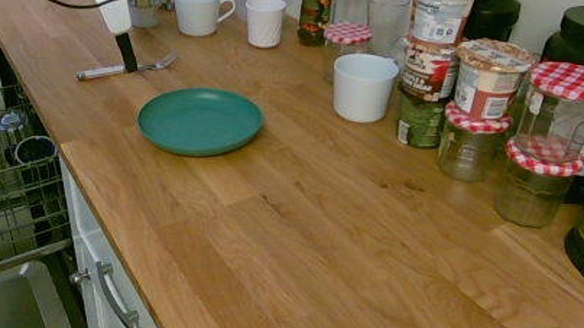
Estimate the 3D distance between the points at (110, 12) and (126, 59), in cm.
11.8
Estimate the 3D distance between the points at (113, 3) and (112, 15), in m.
0.018
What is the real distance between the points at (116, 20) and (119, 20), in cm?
0.5
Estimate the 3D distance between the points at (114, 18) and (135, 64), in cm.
12.3
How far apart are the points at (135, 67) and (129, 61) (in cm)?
1.7
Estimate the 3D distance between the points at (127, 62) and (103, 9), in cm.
13.1
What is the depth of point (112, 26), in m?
0.887
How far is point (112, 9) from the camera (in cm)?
87.4
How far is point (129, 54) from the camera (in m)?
0.971
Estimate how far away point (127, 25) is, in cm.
89.2
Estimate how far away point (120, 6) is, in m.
0.875
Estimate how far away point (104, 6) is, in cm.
86.9
